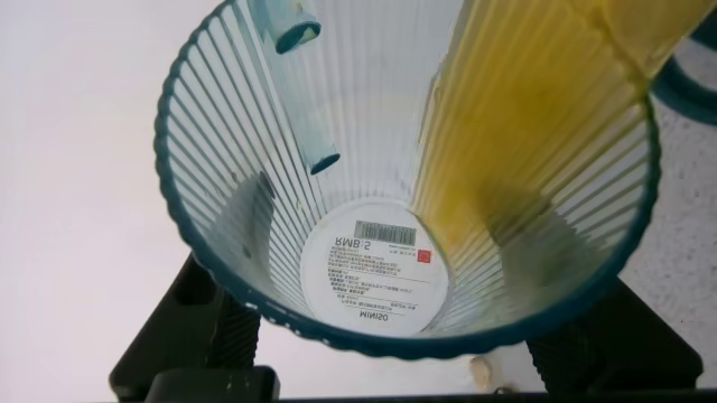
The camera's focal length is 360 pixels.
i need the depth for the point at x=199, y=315 roughly 7.9cm
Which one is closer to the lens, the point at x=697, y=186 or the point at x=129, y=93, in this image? the point at x=697, y=186
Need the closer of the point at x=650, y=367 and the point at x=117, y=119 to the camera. the point at x=650, y=367
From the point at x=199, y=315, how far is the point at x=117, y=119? roughly 26.0cm
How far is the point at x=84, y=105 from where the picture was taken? roughly 27.5cm
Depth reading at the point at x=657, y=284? roughly 28.6cm
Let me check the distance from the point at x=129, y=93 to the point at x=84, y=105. roughly 3.7cm
